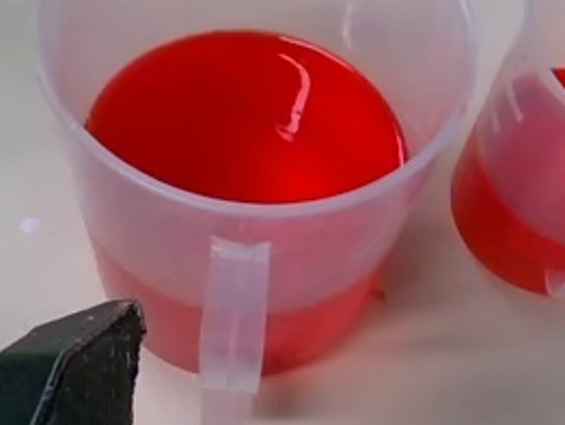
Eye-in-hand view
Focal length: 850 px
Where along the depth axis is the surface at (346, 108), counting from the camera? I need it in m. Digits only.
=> 0.240
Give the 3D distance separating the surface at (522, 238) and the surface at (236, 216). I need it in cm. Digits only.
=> 12.3
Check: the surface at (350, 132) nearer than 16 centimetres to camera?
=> no
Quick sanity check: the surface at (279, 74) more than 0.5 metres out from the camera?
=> no
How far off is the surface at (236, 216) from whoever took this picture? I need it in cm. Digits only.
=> 15.5
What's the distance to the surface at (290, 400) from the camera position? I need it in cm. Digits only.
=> 24.2
